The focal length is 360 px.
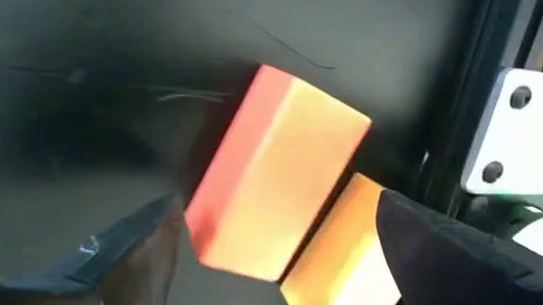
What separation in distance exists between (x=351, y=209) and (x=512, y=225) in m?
0.063

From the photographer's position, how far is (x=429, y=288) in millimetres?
86

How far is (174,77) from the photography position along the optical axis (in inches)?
4.49

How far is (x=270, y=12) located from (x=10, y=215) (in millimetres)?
104

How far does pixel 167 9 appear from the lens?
0.107 m

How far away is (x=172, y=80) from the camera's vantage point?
0.114m

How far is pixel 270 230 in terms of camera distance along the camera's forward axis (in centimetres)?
11.7

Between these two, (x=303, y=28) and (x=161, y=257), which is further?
(x=303, y=28)

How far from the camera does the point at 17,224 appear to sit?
0.366 ft

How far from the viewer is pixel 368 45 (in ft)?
0.438

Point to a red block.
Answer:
(238, 179)

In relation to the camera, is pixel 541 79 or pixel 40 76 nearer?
pixel 40 76

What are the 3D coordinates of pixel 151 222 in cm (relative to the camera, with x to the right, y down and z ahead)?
(-2.7, 1.6, 8.2)

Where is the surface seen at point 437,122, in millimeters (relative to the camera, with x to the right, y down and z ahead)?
(69, -13, 157)

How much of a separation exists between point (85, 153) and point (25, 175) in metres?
0.019

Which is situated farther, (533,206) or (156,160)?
(533,206)

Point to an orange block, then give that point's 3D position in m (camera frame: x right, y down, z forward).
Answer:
(339, 263), at (0.024, 0.040, 0.135)

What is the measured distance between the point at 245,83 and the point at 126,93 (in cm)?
3.8

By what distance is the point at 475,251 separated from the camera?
2.86 inches
